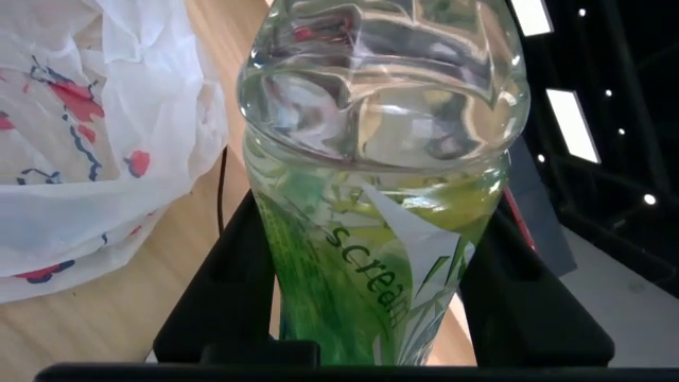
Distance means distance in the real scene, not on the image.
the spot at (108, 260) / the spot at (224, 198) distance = 20.7 cm
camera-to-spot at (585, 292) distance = 345.8 cm
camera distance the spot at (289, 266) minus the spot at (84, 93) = -18.9 cm
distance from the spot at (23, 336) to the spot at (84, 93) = 19.5 cm
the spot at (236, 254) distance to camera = 9.1 cm
